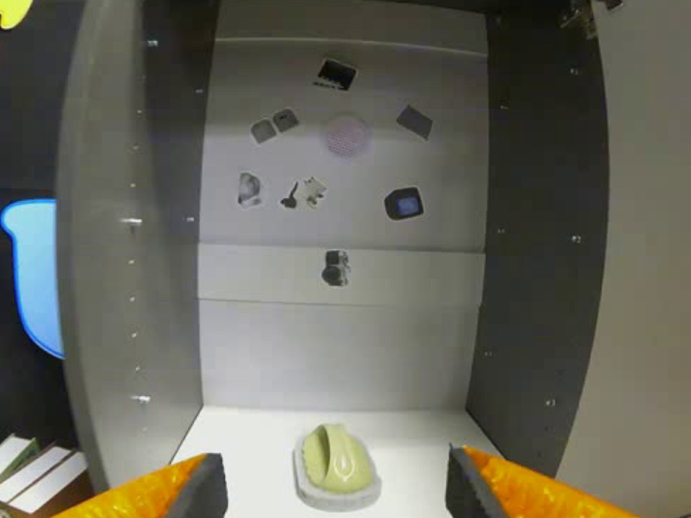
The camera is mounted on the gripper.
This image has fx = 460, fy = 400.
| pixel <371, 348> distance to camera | 573 mm |
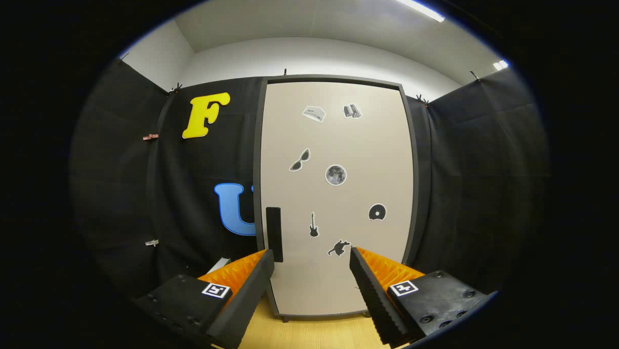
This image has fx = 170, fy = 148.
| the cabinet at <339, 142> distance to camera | 339 mm |
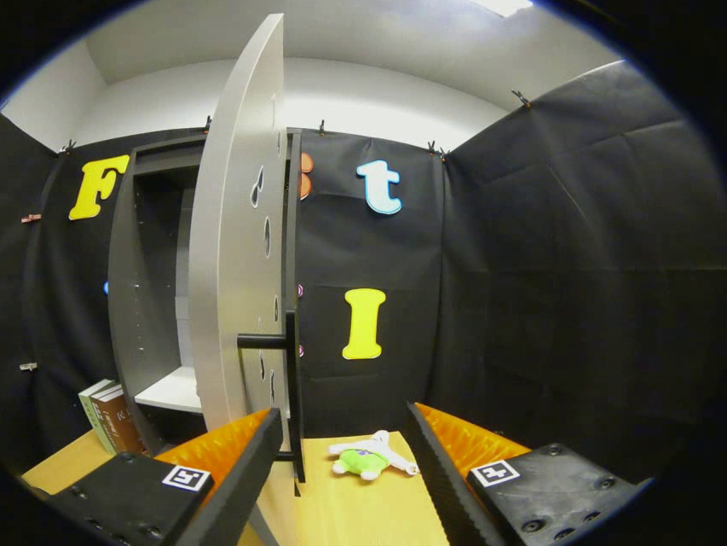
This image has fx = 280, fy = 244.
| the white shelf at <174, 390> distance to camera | 483 mm |
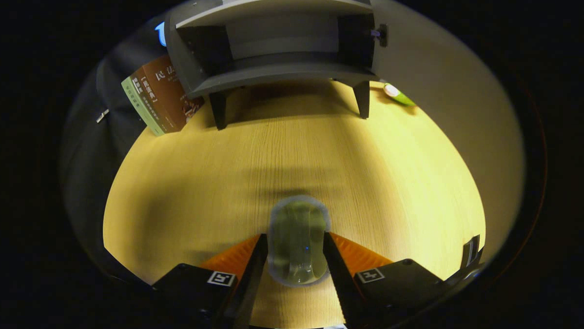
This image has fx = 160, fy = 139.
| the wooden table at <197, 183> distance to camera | 248 mm |
